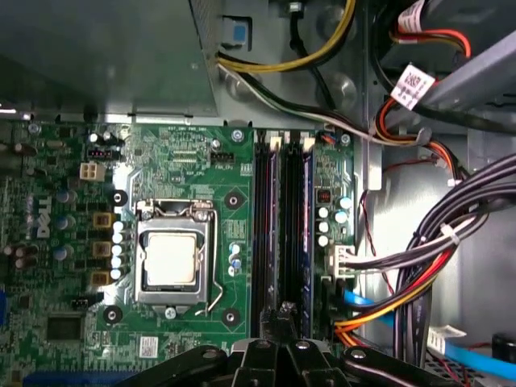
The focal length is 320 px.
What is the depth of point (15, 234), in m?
0.204
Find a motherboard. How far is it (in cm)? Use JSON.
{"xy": [147, 251], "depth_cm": 20.2}
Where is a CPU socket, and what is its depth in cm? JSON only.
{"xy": [176, 250], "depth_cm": 20.2}
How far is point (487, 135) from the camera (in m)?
0.177
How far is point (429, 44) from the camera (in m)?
0.194
